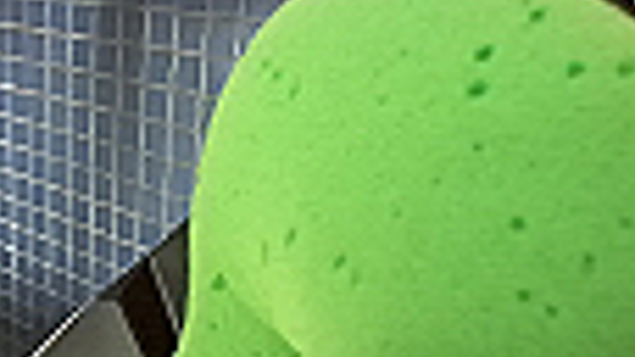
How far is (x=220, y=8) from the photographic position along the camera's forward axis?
632mm

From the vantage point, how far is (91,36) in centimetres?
74.1

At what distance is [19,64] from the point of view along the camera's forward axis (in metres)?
0.83

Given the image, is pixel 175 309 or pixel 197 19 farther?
pixel 197 19

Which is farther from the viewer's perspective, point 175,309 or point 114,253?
point 114,253

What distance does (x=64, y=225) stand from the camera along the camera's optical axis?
2.784 ft

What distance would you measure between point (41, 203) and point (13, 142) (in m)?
0.13

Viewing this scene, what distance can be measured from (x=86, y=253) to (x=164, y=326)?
48.2 cm

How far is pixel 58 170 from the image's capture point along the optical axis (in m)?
0.83

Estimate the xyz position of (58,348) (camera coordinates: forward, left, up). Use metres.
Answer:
(0.465, 0.257, -0.169)

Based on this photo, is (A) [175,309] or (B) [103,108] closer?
(A) [175,309]

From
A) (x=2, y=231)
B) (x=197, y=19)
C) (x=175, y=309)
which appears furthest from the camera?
(x=2, y=231)

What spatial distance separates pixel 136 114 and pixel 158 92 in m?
0.06

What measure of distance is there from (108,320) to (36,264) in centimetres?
60.0

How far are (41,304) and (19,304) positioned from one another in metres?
0.08

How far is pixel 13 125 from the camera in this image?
864mm

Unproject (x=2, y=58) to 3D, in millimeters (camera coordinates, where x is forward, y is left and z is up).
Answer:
(847, 566, 216)

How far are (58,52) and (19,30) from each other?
105 mm

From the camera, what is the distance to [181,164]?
2.308ft

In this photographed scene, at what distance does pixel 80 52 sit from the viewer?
75.9 cm

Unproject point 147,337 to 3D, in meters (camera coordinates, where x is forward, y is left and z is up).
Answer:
(0.417, 0.149, -0.140)

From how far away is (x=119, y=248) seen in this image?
79.3 cm

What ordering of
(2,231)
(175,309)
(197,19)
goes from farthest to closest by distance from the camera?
(2,231) > (197,19) > (175,309)
